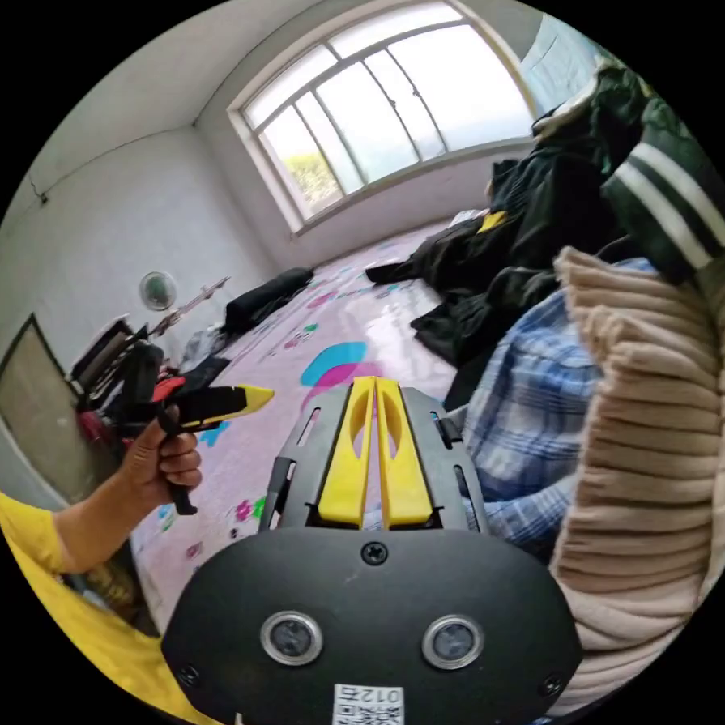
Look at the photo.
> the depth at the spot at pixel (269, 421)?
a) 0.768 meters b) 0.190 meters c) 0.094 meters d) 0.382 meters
d)
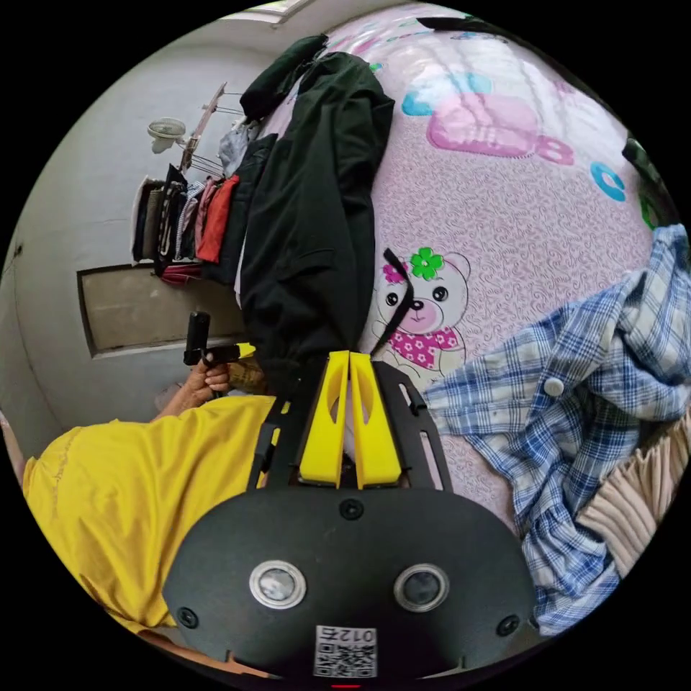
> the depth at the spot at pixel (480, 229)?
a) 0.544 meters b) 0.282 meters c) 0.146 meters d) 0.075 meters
c)
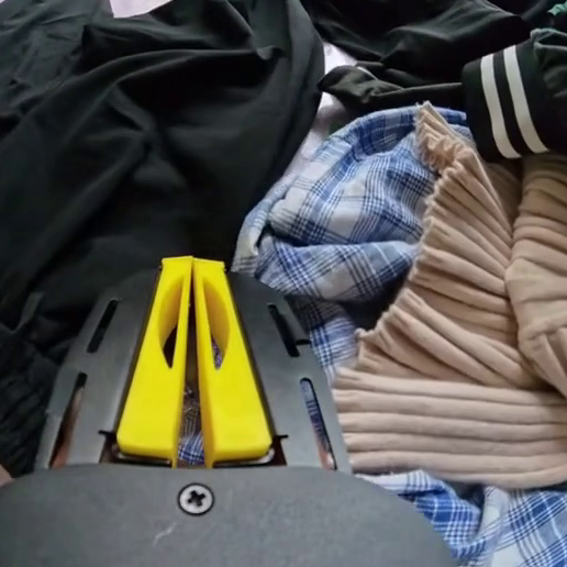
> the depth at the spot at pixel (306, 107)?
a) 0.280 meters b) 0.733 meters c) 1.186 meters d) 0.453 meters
a)
